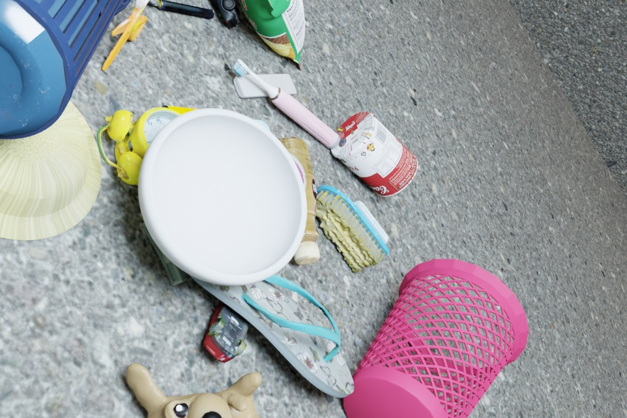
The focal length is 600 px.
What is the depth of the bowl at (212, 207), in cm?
59.4
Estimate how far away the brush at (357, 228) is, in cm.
85.7
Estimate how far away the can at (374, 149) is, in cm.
95.4
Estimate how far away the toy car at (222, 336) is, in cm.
63.2
